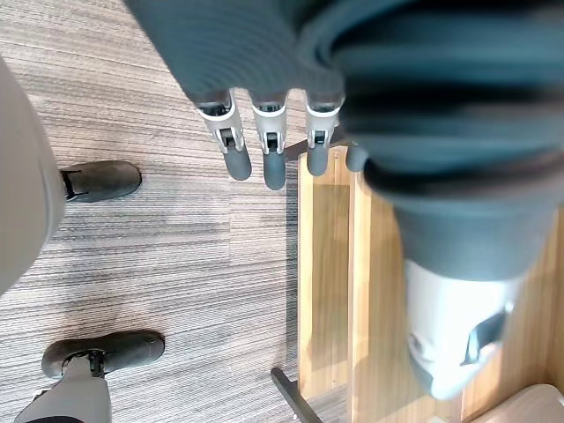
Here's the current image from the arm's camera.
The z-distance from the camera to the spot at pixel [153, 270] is fifty-two centimetres.
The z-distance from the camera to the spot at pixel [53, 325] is forty-five centimetres.
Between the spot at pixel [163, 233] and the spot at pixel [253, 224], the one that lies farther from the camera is the spot at pixel [253, 224].
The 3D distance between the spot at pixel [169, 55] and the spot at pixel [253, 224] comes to fifty-five centimetres.
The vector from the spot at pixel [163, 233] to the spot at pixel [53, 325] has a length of twenty-three centimetres.
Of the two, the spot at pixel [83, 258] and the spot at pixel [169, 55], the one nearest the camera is the spot at pixel [169, 55].
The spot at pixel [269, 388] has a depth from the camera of sixty-six centimetres.
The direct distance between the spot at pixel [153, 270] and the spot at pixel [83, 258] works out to eleven centimetres.
